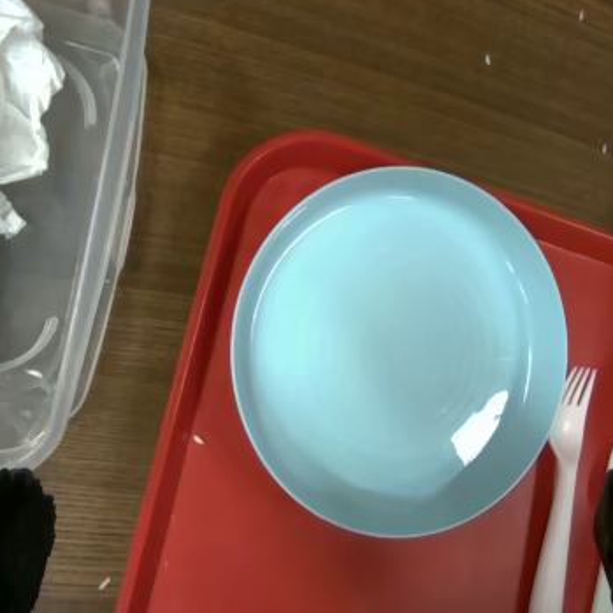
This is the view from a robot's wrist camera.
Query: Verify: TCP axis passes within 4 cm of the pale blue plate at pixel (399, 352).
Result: no
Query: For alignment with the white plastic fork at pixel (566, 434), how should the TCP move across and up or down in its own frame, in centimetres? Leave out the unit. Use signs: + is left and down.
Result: -14.0, 14.2
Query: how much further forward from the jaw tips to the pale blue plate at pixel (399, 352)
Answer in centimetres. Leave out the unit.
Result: 18.9
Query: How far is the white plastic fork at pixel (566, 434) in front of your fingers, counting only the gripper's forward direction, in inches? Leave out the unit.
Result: 7.4
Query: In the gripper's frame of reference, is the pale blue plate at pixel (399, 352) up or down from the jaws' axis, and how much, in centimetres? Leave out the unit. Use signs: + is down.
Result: 8.7
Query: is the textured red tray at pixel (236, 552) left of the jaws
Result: yes
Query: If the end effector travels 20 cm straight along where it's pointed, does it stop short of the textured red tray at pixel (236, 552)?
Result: no
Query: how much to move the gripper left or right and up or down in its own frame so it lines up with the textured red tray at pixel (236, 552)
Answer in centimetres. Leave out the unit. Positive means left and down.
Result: 4.2, 16.0
